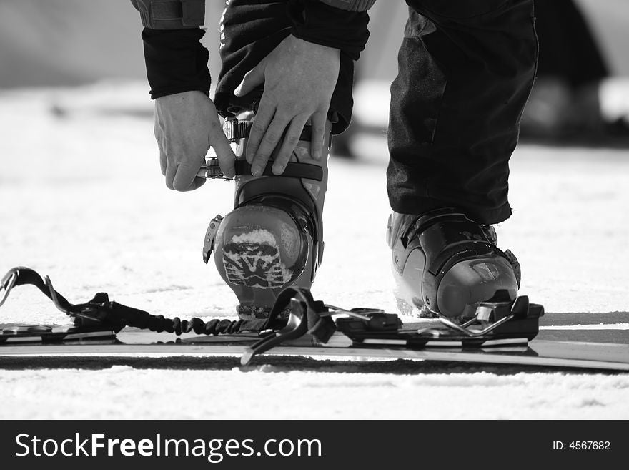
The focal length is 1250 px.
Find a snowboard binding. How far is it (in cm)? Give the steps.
Location: (393, 330)
Edges: (269, 323), (537, 325)
Size in pixels = √((537 − 269)² + (325 − 323)²) = 268 px
Actual size ≈ 29.4 cm
Depth = focal length × actual size ÷ size in pixels = 1250 × 29.4 ÷ 268 = 137.1 cm
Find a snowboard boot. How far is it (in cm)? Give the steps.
Location: (271, 226)
Edges: (248, 319), (306, 126)
Size in pixels = √((306 − 248)² + (319 − 126)²) = 202 px
Actual size ≈ 25.3 cm
Depth = focal length × actual size ÷ size in pixels = 1250 × 25.3 ÷ 202 = 156.6 cm
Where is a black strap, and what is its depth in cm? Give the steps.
Location: (246, 170)
Edges: (201, 167), (322, 172)
Size in pixels = √((322 − 201)² + (172 − 167)²) = 121 px
Actual size ≈ 15.9 cm
Depth = focal length × actual size ÷ size in pixels = 1250 × 15.9 ÷ 121 = 164.3 cm
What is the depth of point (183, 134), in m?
1.560
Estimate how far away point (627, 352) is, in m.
1.370
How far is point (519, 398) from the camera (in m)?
1.266
